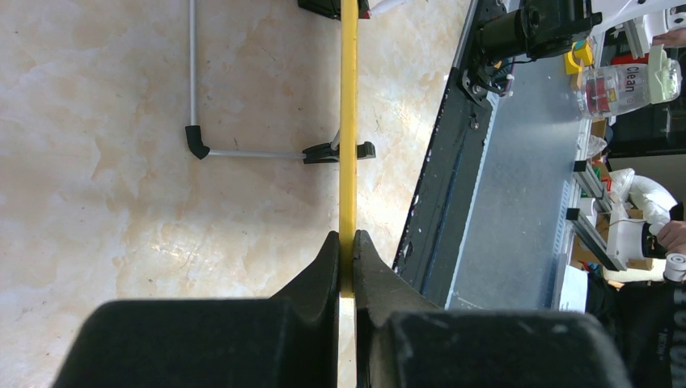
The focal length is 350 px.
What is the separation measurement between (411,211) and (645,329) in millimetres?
851

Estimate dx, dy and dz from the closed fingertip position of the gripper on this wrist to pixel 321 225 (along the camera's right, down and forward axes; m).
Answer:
(-0.027, 0.011, 0.198)

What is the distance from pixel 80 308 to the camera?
22.0 cm

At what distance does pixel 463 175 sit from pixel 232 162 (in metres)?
0.349

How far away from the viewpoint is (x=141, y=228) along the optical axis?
243mm

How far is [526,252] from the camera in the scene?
0.660 metres

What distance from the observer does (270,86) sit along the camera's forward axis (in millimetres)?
309

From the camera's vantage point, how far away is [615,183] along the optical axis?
1.015m

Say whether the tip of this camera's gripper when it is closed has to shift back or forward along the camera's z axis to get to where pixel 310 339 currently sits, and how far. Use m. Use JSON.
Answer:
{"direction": "back", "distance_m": 0.104}

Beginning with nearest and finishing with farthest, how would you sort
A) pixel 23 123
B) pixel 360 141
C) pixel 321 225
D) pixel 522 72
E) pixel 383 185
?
pixel 23 123 → pixel 321 225 → pixel 360 141 → pixel 383 185 → pixel 522 72

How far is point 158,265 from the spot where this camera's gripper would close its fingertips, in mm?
173

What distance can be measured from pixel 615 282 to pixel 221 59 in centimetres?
113.5

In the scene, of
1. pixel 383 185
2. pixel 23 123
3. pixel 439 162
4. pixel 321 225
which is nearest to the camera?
pixel 23 123

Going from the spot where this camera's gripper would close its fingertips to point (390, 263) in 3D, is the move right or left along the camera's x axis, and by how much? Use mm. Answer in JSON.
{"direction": "right", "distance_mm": 49}

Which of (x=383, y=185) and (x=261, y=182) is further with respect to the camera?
(x=383, y=185)

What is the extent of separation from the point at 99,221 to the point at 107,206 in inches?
0.42

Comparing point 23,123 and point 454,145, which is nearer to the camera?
point 23,123

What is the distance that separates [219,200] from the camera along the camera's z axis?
0.279 meters

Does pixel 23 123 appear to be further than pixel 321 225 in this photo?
No

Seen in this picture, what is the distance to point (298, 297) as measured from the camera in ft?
0.256

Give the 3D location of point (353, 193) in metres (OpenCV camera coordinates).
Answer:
(0.002, 0.000, 0.139)

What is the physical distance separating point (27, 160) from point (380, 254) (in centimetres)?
31.6

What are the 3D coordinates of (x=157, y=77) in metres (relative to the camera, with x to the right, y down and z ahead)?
(-0.138, -0.085, 0.249)

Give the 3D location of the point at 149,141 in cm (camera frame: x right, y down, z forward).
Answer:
(-14.1, -3.8, 24.5)

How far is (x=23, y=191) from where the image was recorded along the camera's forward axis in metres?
0.202

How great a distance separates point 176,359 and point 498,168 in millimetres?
619

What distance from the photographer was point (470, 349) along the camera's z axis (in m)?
0.032
